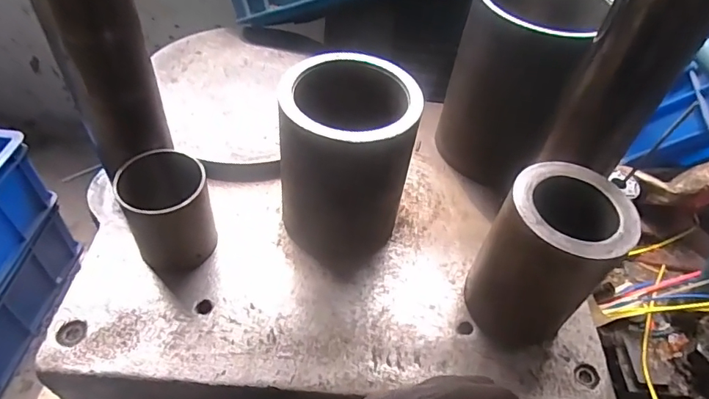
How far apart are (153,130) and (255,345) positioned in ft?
0.68

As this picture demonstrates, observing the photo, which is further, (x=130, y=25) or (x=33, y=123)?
(x=33, y=123)

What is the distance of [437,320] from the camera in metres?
0.42

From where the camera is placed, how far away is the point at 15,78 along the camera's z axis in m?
1.08

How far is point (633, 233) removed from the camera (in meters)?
0.33

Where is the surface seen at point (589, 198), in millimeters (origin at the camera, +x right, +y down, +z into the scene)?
(170, -1, 346)

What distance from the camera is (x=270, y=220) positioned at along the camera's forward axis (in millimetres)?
473

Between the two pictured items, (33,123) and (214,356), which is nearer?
(214,356)

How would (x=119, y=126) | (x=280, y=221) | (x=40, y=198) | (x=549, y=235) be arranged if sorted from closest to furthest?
(x=549, y=235), (x=119, y=126), (x=280, y=221), (x=40, y=198)

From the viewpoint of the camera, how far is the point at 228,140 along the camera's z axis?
0.51m

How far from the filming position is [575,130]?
0.39 meters

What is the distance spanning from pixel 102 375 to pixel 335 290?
19.4cm

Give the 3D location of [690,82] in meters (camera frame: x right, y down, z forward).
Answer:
(0.425, -0.148, 0.604)

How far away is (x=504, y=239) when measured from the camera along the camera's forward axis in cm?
35.6

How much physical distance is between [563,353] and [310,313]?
0.718 feet

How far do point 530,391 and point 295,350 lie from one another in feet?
0.63

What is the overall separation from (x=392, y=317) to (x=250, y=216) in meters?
0.17

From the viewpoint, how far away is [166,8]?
0.95 meters

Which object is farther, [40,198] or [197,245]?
[40,198]

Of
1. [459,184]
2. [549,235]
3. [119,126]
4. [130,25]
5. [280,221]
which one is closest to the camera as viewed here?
[549,235]

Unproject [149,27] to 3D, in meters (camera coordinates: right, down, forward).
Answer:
(-0.410, -0.344, 0.955)

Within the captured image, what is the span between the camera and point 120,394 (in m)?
0.40

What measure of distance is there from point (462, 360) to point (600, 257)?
5.78 inches
